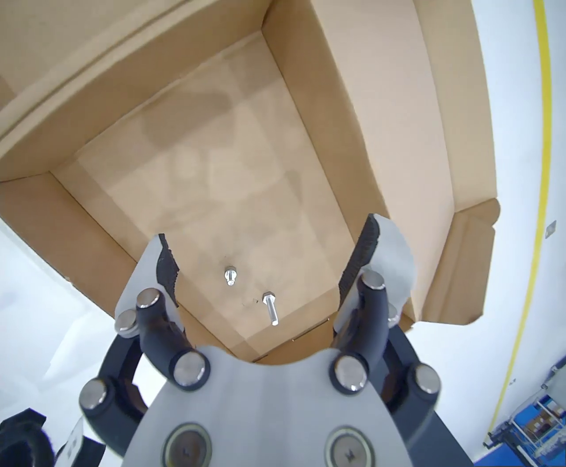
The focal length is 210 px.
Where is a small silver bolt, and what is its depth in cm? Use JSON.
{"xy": [268, 299], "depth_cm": 24.5}
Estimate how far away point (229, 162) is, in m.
0.191
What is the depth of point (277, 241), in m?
0.227
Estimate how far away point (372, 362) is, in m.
0.062
